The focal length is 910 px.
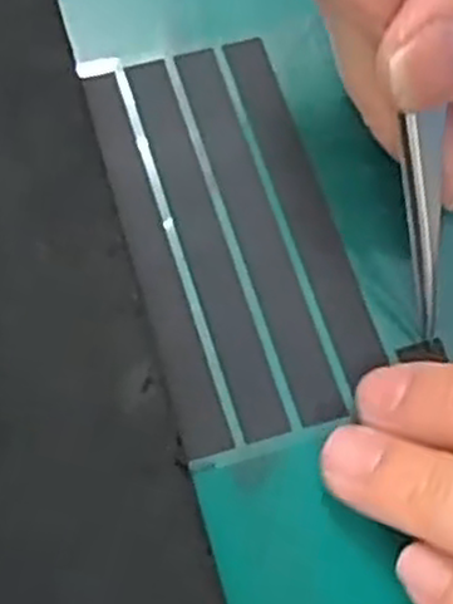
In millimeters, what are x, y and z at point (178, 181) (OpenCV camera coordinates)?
(-11, -27, 204)

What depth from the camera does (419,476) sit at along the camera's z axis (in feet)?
0.546

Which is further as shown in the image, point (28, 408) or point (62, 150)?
point (62, 150)

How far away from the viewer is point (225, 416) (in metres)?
0.189

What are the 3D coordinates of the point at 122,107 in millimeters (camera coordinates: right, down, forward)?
(-24, -45, 206)

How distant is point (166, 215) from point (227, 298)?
0.075 feet

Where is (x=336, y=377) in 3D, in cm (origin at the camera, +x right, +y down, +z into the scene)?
(2.2, 1.5, 19.2)

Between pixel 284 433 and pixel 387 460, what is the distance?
0.94 inches

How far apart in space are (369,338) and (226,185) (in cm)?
4.6

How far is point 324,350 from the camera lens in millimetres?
195

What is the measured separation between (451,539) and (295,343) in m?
0.053

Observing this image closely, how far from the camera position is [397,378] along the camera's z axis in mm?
182

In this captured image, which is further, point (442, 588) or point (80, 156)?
point (80, 156)

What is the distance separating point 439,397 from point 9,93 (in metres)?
0.108

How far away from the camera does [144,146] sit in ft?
0.672

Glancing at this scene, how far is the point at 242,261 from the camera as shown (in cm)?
20.1

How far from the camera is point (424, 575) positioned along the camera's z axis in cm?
16.3

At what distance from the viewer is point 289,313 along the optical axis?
0.650 feet

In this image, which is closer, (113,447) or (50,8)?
(113,447)

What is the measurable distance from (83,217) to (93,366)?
0.103ft

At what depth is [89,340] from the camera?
0.180m
